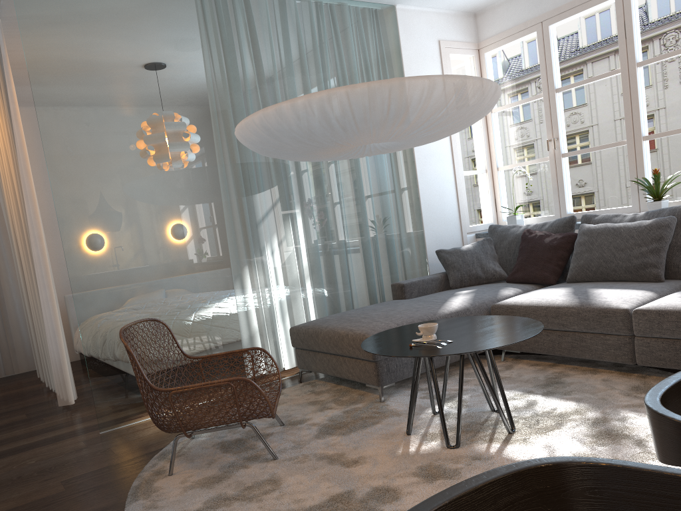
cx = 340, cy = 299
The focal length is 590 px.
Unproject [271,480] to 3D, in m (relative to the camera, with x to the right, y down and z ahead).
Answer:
(-0.30, 0.78, 2.55)

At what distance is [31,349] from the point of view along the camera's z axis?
19.9 feet

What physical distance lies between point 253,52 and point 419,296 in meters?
2.17

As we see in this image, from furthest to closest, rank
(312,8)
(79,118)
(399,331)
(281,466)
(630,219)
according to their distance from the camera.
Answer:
(312,8)
(630,219)
(79,118)
(399,331)
(281,466)

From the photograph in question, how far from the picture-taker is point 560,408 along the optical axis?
2.89 meters

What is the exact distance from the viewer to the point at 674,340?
9.62 ft

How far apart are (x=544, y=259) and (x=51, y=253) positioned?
514 centimetres

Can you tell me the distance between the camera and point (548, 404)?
2965 millimetres

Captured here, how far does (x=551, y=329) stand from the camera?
140 inches

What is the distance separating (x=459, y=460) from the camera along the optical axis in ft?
8.07

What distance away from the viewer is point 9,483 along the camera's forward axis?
299 centimetres

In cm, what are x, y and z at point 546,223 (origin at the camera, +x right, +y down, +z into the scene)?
(158, -58, 451)

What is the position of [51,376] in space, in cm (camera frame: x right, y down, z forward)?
(-236, 63, 481)

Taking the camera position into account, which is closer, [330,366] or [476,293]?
[330,366]

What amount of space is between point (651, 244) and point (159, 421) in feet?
9.99

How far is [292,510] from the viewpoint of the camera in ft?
7.35

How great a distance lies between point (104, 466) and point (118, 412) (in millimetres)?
687

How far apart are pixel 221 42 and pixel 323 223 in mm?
1446

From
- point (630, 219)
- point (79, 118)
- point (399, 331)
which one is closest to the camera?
point (399, 331)

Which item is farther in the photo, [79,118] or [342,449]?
[79,118]

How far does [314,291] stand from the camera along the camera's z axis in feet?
14.7

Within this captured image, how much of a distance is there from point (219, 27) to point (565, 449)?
11.2ft

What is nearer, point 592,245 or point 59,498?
point 59,498
